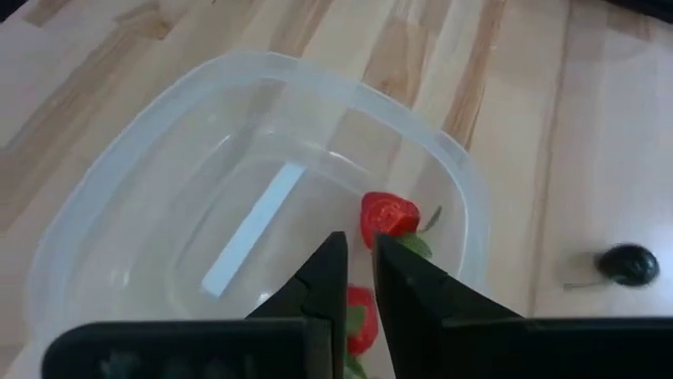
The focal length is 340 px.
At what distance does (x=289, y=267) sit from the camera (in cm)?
17.9

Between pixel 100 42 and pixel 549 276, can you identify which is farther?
pixel 100 42

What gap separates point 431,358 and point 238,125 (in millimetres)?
172

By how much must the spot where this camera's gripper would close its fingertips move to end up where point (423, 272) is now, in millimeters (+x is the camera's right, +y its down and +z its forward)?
(9, 1, -32)

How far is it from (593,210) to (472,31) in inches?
6.17

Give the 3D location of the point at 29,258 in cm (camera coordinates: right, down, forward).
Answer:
(-15.2, 3.6, 16.9)

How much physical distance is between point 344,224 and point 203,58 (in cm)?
14.6

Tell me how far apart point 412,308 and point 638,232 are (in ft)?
0.736

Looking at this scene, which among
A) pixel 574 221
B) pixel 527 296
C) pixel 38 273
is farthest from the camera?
pixel 574 221

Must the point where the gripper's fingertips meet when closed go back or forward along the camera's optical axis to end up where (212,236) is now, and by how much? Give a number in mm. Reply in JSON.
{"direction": "forward", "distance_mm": 71}

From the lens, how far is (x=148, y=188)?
18.4cm

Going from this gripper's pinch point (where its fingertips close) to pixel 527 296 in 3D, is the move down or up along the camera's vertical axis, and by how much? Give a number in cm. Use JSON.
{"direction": "down", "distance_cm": 4.3}

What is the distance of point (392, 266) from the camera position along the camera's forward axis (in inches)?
3.34

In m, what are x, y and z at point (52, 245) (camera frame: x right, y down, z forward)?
(-0.144, 0.030, 0.173)

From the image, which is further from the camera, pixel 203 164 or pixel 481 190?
pixel 481 190

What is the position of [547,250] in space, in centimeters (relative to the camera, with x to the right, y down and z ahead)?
(12.6, 3.7, 20.3)

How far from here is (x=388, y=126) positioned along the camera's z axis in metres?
0.220

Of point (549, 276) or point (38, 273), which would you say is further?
point (549, 276)

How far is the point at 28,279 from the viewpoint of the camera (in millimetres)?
166

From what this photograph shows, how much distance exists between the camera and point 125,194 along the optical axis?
0.184 m

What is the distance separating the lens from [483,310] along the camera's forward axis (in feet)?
0.202

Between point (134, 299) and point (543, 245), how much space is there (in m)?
0.227

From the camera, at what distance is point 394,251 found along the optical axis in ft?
0.296

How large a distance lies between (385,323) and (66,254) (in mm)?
170

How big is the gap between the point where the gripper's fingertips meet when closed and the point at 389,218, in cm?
5.9

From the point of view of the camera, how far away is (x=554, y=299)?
0.629 feet

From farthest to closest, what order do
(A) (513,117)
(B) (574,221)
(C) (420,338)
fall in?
1. (A) (513,117)
2. (B) (574,221)
3. (C) (420,338)
